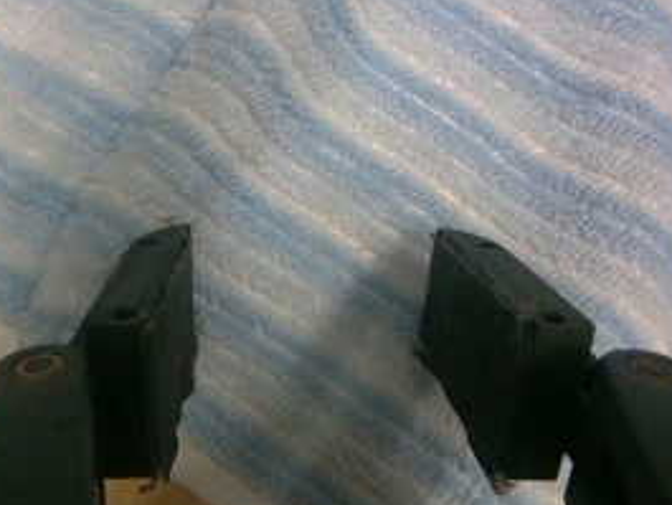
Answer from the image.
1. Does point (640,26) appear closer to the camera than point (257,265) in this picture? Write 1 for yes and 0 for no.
0
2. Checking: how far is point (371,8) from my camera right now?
around 5.1 inches
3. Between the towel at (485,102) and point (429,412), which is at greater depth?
the towel at (485,102)
